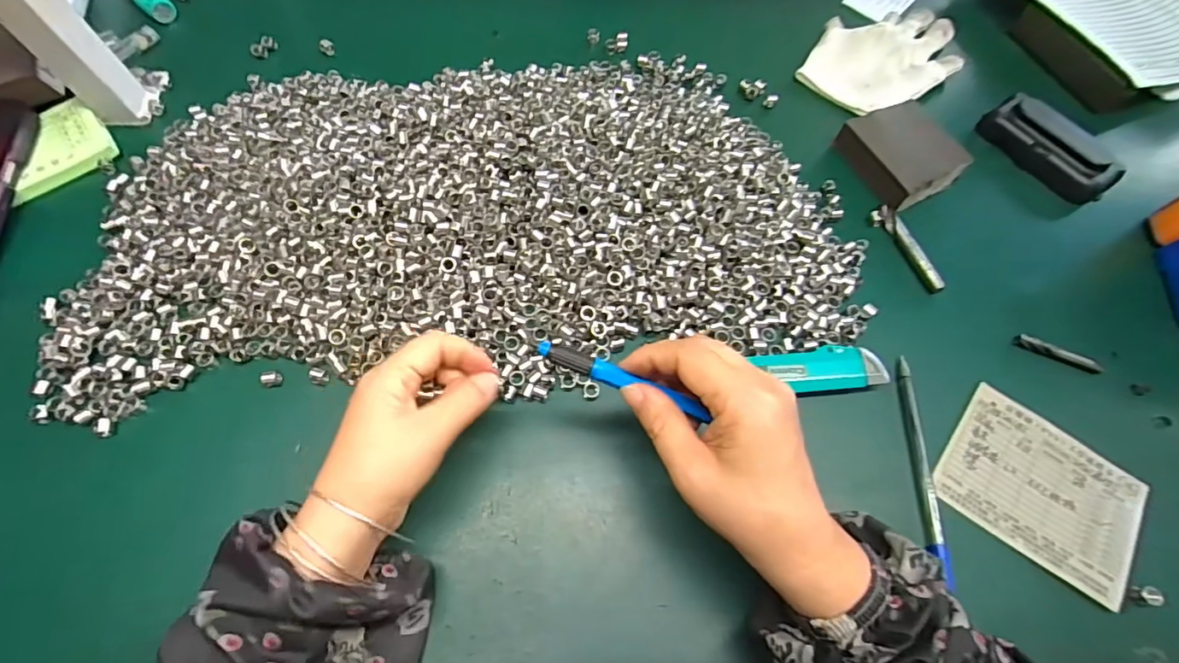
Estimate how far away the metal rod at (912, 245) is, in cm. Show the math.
Opposite edges: (881, 206), (940, 292)
Real span ≈ 7.7 cm
Apparent span = √((940 − 881)² + (292 − 206)²) = 104 px
Focal length ≈ 530 px
Depth = focal length × real span / apparent span = 530 × 7.7 / 104 = 39.2 cm
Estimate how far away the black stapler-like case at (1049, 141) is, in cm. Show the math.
Opposite edges: (993, 108), (1107, 190)
Real span ≈ 11.4 cm
Apparent span = √((1107 − 993)² + (190 − 108)²) = 140 px
Depth = focal length × real span / apparent span = 530 × 11.4 / 140 = 43.2 cm
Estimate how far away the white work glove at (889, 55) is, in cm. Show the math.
Opposite edges: (794, 73), (964, 59)
Real span ≈ 15.4 cm
Apparent span = √((964 − 794)² + (73 − 59)²) = 171 px
Depth = focal length × real span / apparent span = 530 × 15.4 / 171 = 47.7 cm
